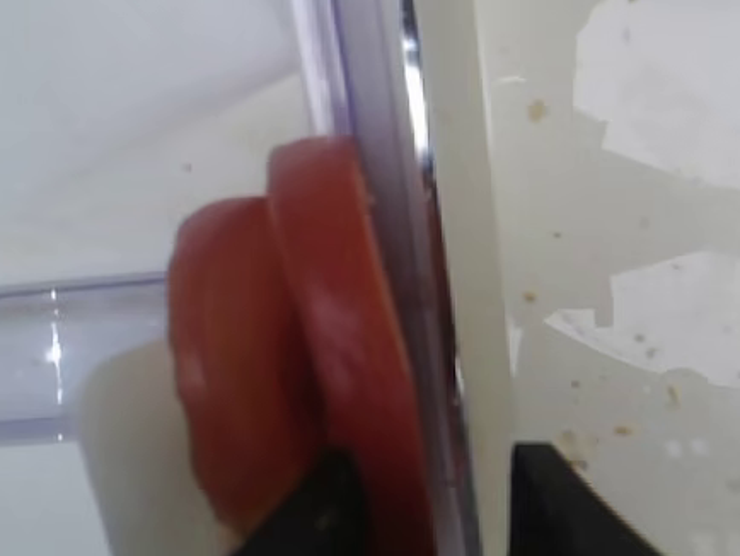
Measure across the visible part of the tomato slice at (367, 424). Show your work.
Actual span ≈ 1.2 cm
Endpoints: (329, 432), (418, 416)
Span in the image = √((418 − 329)² + (432 − 416)²) = 90 px
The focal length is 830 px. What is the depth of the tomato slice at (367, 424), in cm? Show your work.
Distance = focal length × actual span / span in the image = 830 × 1.2 / 90 = 11.1 cm
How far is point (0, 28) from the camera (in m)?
0.155
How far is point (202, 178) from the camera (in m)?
0.162
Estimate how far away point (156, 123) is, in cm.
15.9
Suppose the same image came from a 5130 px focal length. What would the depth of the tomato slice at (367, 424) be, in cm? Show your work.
Distance = focal length × actual span / span in the image = 5130 × 1.2 / 90 = 68.4 cm
